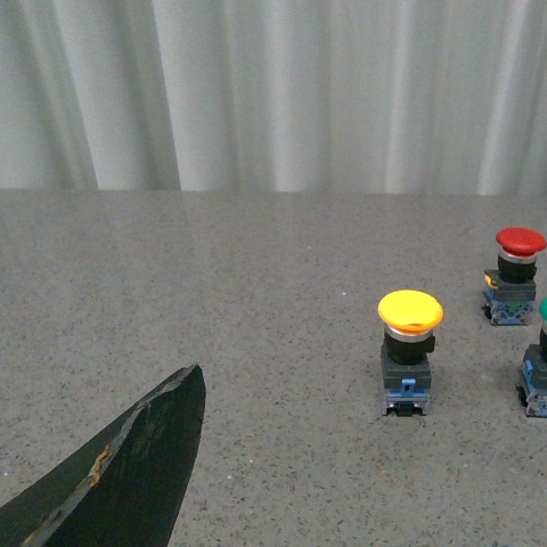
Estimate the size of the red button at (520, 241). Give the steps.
True size ≈ 3.6 cm
Edge pixels: (498, 241), (546, 241)
Apparent size = 546 - 498 = 48 px
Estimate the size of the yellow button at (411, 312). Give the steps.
True size ≈ 3.8 cm
Edge pixels: (378, 312), (442, 312)
Apparent size = 442 - 378 = 64 px
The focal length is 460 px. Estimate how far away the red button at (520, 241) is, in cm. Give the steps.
Depth = focal length * true size / apparent size = 460 * 3.6 / 48 = 34.5 cm
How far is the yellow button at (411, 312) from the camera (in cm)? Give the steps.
Depth = focal length * true size / apparent size = 460 * 3.8 / 64 = 27.3 cm
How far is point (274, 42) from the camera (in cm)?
57.6
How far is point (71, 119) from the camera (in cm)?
64.1
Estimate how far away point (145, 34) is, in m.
0.585
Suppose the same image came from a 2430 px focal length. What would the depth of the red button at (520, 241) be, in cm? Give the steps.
Depth = focal length * true size / apparent size = 2430 * 3.6 / 48 = 182.2 cm
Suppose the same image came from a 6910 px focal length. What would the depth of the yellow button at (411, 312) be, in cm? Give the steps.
Depth = focal length * true size / apparent size = 6910 * 3.8 / 64 = 410.3 cm
